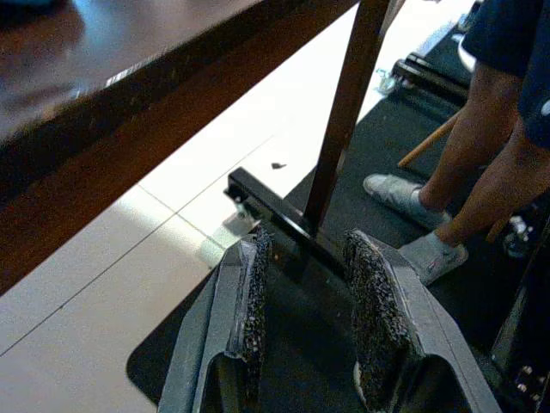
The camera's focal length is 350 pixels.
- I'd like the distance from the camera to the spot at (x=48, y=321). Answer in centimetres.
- Estimated at 79.6 centimetres.
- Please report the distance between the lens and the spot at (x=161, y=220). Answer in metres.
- Around 1.045 metres.
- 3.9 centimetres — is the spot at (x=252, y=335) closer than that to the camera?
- No
